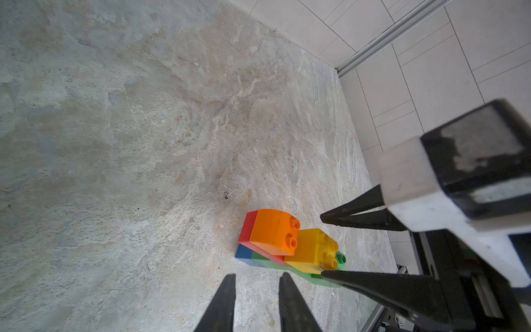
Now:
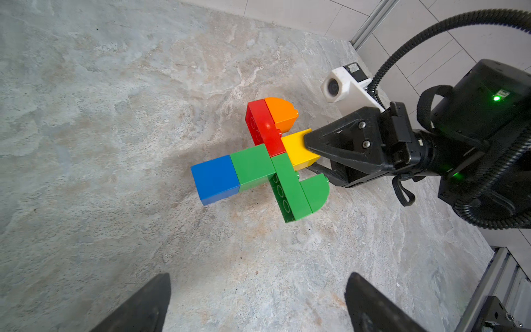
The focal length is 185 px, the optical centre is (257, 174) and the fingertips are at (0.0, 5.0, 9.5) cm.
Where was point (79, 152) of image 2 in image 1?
[64, 144]
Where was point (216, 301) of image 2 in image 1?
[193, 307]
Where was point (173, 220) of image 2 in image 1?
[160, 229]
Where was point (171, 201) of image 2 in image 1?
[160, 209]
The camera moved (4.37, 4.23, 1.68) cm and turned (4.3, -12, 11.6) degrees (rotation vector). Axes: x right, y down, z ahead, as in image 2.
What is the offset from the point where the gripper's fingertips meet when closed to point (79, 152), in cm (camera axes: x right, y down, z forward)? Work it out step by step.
Match in image 1: (64, 144)
Lens distortion: small
Without the rotation = (64, 144) rotated by (-4.3, 12, -11.6) degrees = (131, 191)
Parallax in x = 131 - 79 = 52 px
Pixels from centre = 131 - 257 = -126 px
Depth = (focal length * move right - pixels from centre * move ahead) / parallax = (185 * 4.37 - (-126) * 1.68) / 52 = (808.45 - (-211.68)) / 52 = 1020.13 / 52 = 19.6 cm
Right of the camera = (x - centre x) * depth / focal length = (79 - 257) * 19.6 / 185 = -18.9 cm
Down from the camera = (y - centre y) * depth / focal length = (152 - 174) * 19.6 / 185 = -2.3 cm
Offset = (right, down, depth) - fingertips = (-18.9, -2.3, 19.6) - (0.0, 5.0, 9.5) = (-18.9, -7.3, 10.1) cm
Between the fingers? no
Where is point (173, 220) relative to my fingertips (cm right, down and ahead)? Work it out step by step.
Match in image 1: (160, 229)
Lens distortion: small
Without the rotation = (160, 229) rotated by (-4.3, 12, -11.6) degrees = (216, 254)
Parallax in x = 216 - 173 = 43 px
Pixels from centre = 216 - 257 = -41 px
Depth = (focal length * move right - pixels from centre * move ahead) / parallax = (185 * 4.37 - (-41) * 1.68) / 43 = (808.45 - (-68.88)) / 43 = 877.33 / 43 = 20.4 cm
Right of the camera ≈ -9.3 cm
Down from the camera ≈ 4.8 cm
Offset = (right, down, depth) - fingertips = (-9.3, 4.8, 20.4) - (0.0, 5.0, 9.5) = (-9.3, -0.2, 10.9) cm
Between the fingers? no
